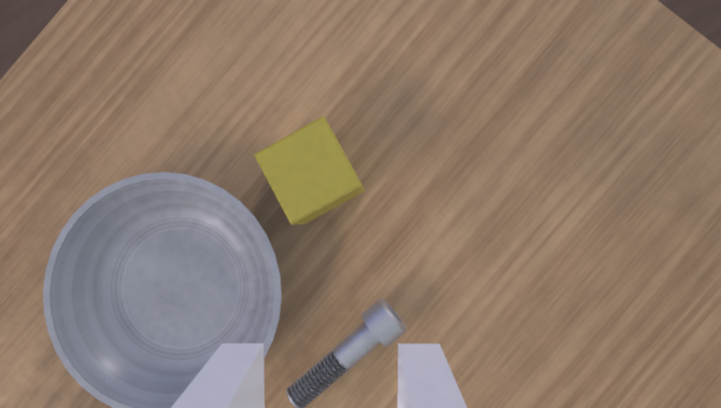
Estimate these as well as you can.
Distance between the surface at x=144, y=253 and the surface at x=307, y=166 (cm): 10 cm
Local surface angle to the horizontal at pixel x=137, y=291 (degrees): 0°
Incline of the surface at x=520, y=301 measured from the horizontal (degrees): 0°
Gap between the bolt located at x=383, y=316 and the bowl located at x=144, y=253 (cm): 2 cm
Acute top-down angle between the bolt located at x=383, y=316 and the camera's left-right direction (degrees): 41°
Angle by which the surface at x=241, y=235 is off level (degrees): 39°
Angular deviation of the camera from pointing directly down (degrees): 4°
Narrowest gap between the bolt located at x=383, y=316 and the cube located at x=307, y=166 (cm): 5 cm
